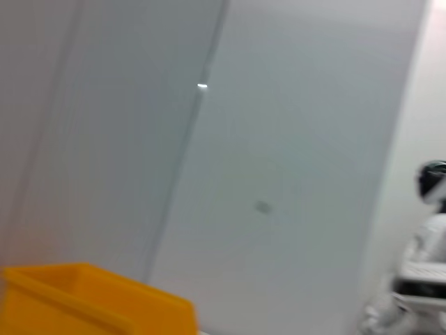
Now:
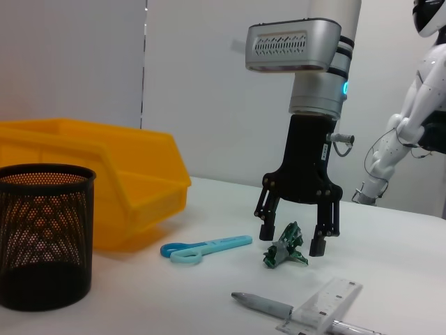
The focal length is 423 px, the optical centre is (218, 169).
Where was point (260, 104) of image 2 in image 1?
[295, 275]
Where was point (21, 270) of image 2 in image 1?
out of view
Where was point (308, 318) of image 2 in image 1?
out of view
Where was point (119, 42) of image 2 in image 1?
[169, 191]
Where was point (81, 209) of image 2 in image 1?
out of view
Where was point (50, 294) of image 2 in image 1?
out of view
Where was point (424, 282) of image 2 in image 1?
out of view
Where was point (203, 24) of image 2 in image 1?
[249, 187]
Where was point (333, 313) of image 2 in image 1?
out of view
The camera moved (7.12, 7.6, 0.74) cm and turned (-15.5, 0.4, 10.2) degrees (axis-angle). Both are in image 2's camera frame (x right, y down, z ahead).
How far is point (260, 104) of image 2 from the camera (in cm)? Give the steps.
Match in image 1: (295, 275)
Lens distortion: small
Corrected for the turn = (295, 275) rotated by (15.5, -0.4, -10.2) degrees = (297, 144)
Disparity in y = 144 - 104 = 40 px
Pixels from centre = 144 - 169 = -25 px
Depth = (focal length * move down - pixels from centre * move ahead) / disparity = (423 * 7.6 - (-25) * 0.74) / 40 = (3214.8 - (-18.5)) / 40 = 3233.3 / 40 = 80.8 cm
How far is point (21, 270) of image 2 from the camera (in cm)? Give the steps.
Match in image 1: out of view, so can't triangulate
Estimated depth: about 33.5 cm
